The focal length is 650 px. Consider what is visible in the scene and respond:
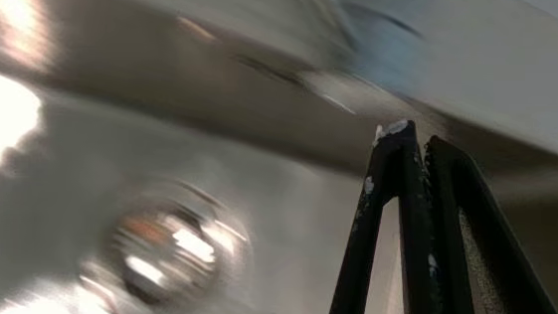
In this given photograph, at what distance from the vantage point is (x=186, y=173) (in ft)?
1.873

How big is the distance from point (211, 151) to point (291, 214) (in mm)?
96

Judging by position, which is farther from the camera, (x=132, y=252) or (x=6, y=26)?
(x=132, y=252)

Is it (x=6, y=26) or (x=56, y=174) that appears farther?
(x=56, y=174)

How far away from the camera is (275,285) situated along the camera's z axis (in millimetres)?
594

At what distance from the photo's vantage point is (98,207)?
0.544 m

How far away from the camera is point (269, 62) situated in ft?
1.224

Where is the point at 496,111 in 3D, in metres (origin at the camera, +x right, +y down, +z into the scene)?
(0.145, -0.030, 0.411)

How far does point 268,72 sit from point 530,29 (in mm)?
190

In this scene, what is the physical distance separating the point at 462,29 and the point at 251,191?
26.0 centimetres

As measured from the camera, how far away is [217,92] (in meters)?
0.452

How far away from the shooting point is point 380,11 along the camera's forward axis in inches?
12.35

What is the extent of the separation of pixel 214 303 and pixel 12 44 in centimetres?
26.4

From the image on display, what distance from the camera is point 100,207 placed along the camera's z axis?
21.43 inches

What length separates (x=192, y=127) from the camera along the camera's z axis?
0.569 meters

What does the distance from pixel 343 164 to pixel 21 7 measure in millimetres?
312

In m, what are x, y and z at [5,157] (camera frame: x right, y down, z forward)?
(-0.205, 0.001, 0.521)

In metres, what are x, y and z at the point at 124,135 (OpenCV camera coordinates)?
(-0.125, -0.017, 0.555)

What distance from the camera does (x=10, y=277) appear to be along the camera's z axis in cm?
51.3

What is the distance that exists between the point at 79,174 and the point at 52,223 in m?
0.043
